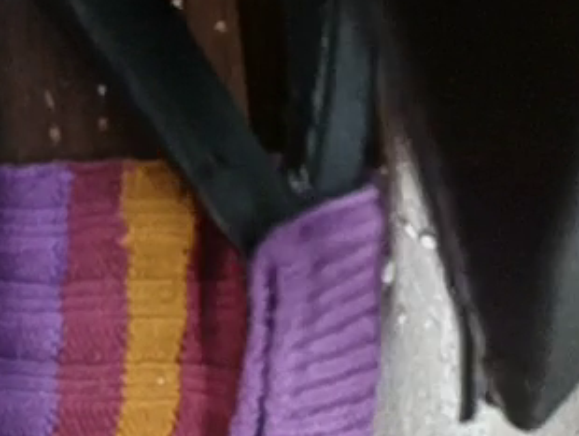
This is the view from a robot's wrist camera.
Guess how far point (536, 201) is from the lens. Tell me briefly. Around 3.5 cm.
Checking: how far is point (260, 401) from my camera right now? Tell me briefly. About 8.7 cm.
Along the viewing direction, how far away is point (107, 371)? Answer in a sentence. The camera is 8.9 cm from point (107, 371).
Give me the direct distance from point (536, 201) to point (223, 167). Tell me briefly. Just about 5.3 cm.
So how far away from us is point (38, 130) in this picture? Tell me briefly. Roughly 9.8 cm from the viewpoint.
Which sits further from the lens, point (452, 73) or point (49, 133)? Answer in a sentence. Point (49, 133) is deeper.
